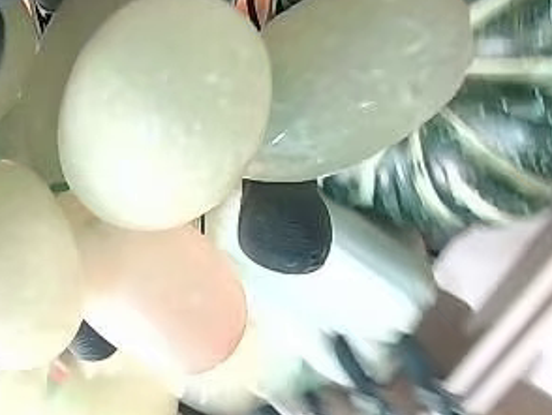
<question>What is the Euclidean distance between the spot at (530, 171) and the spot at (329, 119) (cm)?</question>
<answer>29.2</answer>
<question>What is the Euclidean distance between the spot at (207, 308) and the spot at (534, 162) (cm)?</question>
<answer>29.8</answer>
<question>What is the Euclidean distance between the spot at (551, 280) and the spot at (382, 27) (cm)?</question>
<answer>29.0</answer>
<question>Depth check: is the spot at (207, 308) in front of the spot at (534, 162) from the camera's point of view? Yes or no?</question>
<answer>yes</answer>
<question>What's the camera depth reading for the spot at (329, 119) (cm)?</question>
<answer>9.9</answer>
<question>Is the camera closer to the spot at (297, 136) than to the spot at (551, 280)? Yes or no?</question>
<answer>yes</answer>
